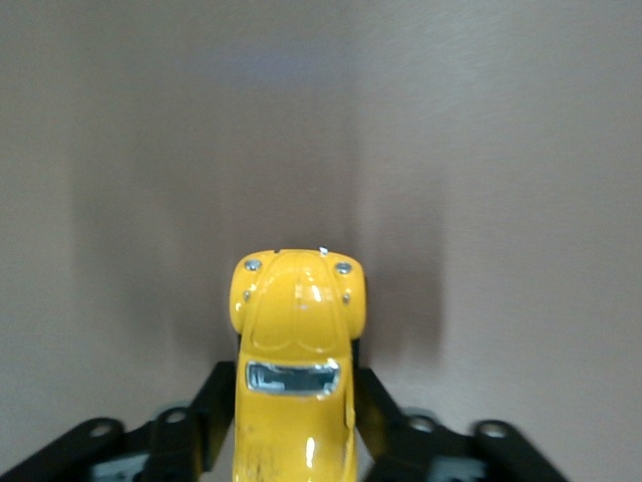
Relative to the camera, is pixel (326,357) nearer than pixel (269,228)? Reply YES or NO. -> YES
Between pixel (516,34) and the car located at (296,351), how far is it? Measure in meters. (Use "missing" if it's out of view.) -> 0.132 meters
